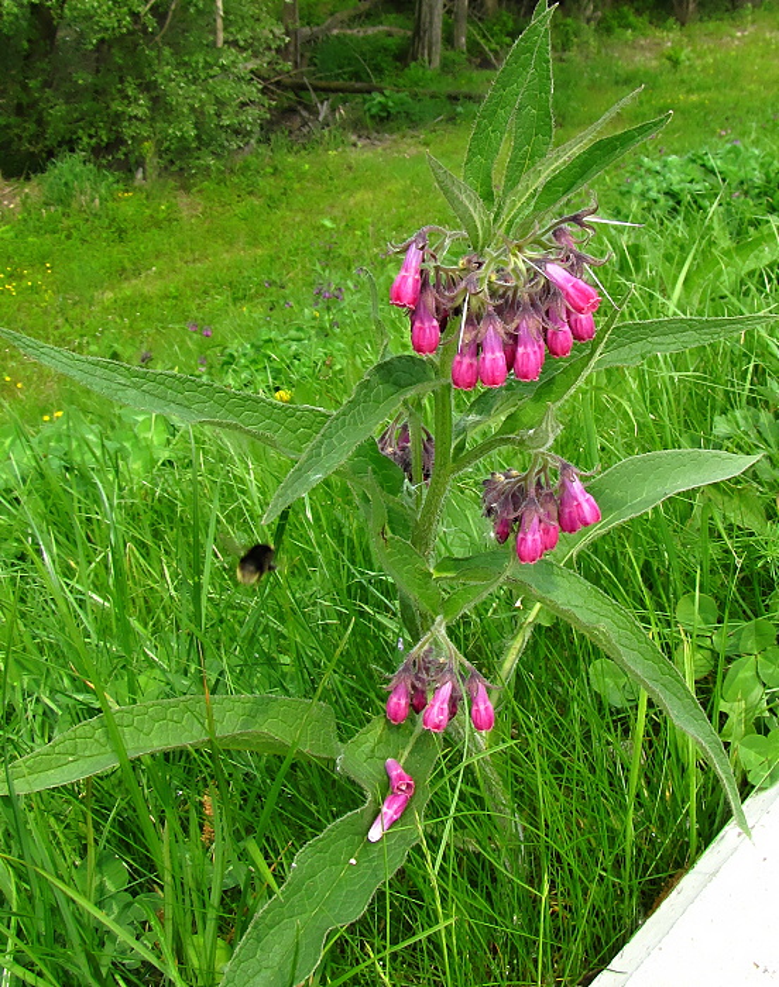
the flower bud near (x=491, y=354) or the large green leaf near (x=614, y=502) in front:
The flower bud.
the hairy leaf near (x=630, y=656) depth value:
27.1 centimetres.
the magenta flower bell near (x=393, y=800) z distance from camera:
27.8 centimetres.
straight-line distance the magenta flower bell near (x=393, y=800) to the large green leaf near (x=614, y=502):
8.0 centimetres.
